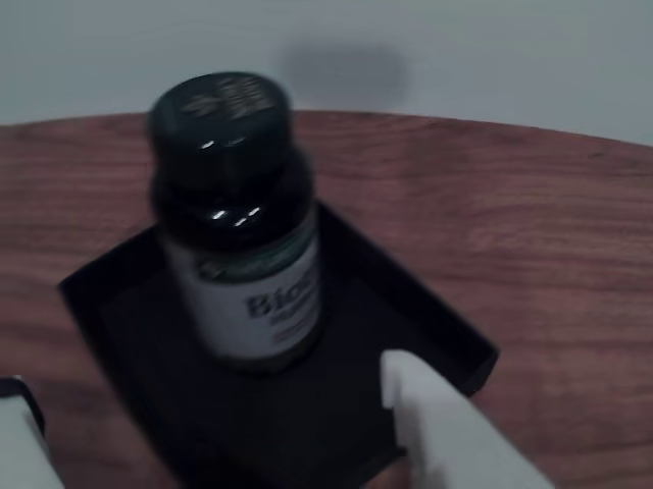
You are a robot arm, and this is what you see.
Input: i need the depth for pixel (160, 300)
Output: 27.6 cm
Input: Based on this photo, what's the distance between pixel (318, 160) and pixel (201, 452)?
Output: 23.9 cm
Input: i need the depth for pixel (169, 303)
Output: 27.5 cm
